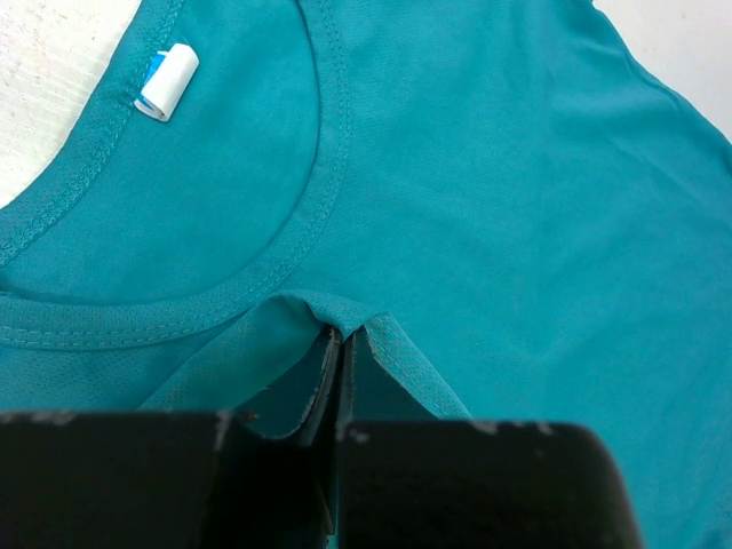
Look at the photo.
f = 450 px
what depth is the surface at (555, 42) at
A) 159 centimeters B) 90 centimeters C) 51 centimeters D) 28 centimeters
D
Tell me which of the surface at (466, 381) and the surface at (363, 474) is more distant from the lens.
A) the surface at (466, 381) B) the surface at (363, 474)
A
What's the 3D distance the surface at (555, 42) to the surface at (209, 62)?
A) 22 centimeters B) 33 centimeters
A
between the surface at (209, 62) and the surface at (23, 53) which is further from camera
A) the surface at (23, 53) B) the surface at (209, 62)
B
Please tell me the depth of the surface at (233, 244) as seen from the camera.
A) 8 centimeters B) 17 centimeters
B
